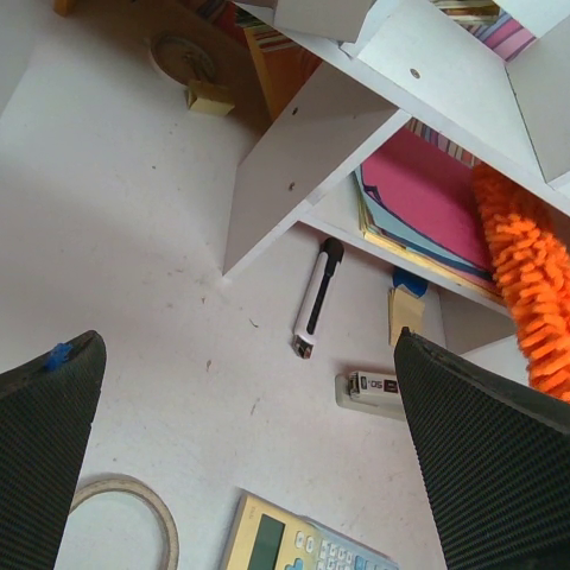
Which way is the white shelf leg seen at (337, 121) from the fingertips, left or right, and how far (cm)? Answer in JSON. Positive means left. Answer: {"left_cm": -6.6}
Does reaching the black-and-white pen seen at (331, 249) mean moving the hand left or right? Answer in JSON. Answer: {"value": "right"}
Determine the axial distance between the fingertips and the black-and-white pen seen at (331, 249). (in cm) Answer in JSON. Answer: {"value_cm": 29.6}
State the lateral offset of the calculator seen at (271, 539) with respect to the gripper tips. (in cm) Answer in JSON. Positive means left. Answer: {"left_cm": -1.5}
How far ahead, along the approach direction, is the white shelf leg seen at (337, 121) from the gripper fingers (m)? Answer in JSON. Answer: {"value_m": 0.239}
